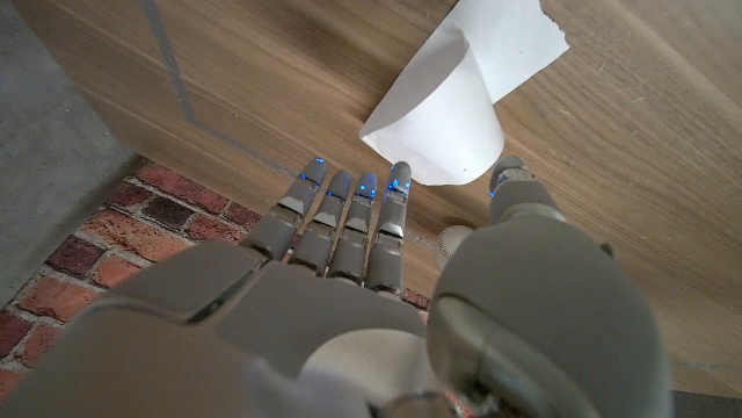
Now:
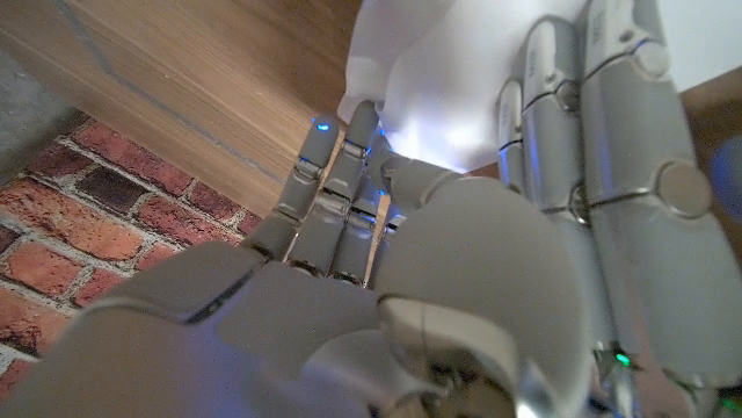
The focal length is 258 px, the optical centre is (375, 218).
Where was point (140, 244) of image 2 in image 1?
hidden
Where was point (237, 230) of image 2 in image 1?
hidden
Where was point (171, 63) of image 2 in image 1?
[244, 102]
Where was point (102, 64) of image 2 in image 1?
[194, 111]
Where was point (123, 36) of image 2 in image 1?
[218, 92]
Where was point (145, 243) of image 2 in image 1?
hidden
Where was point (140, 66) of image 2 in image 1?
[223, 108]
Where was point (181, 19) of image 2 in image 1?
[258, 77]
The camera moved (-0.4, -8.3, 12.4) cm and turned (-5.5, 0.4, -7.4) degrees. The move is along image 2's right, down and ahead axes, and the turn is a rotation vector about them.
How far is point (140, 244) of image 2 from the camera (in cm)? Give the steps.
In image 1: hidden, so can't triangulate
Depth ≈ 45.5 cm
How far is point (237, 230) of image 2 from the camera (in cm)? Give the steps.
In image 1: hidden, so can't triangulate
Depth ≈ 52.2 cm
